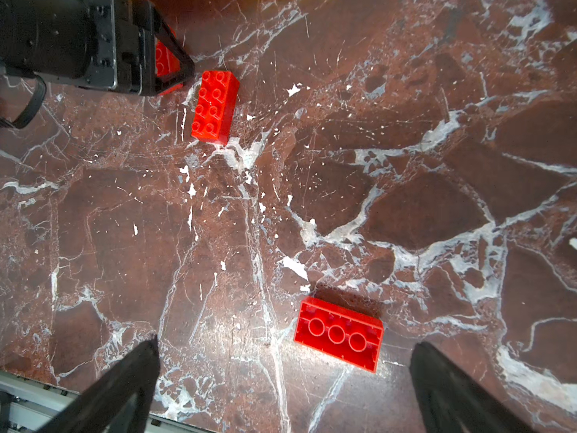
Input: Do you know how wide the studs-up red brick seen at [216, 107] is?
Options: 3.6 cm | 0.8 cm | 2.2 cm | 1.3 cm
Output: 3.6 cm
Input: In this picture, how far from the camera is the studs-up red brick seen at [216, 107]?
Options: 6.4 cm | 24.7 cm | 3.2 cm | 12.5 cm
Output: 24.7 cm
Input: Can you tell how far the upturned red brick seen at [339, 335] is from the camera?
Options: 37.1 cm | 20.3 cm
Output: 20.3 cm
